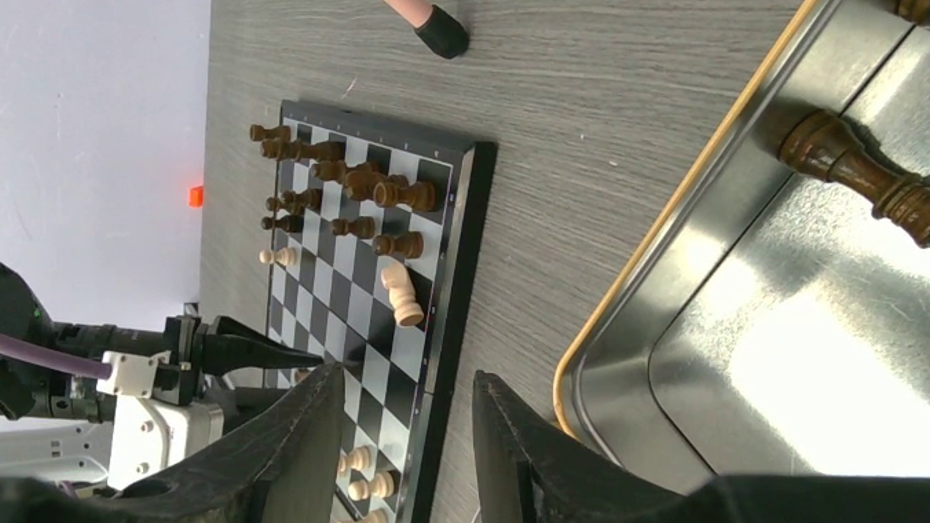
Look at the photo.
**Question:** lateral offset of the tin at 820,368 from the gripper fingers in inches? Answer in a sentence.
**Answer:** The lateral shift required before the jaws line up with the tin at 820,368 is 5.1 inches to the right.

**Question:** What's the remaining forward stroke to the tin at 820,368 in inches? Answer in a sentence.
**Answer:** Depth-wise, along the approach, the tin at 820,368 lies in front of the fingers by 0.9 inches.

